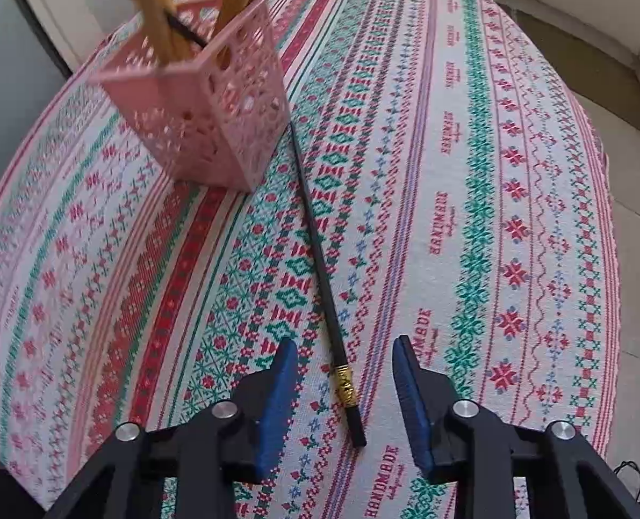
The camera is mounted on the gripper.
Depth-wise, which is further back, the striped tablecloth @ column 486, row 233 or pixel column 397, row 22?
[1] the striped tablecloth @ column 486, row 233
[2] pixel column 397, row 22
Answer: [2]
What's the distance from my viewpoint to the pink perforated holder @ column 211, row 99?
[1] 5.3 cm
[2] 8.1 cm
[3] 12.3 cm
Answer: [3]
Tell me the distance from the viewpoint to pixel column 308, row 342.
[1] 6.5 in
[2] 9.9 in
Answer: [1]
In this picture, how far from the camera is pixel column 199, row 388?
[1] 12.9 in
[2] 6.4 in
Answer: [2]
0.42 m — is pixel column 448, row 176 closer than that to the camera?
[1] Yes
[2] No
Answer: [1]
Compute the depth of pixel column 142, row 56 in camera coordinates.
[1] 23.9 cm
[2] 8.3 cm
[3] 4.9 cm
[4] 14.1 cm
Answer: [4]
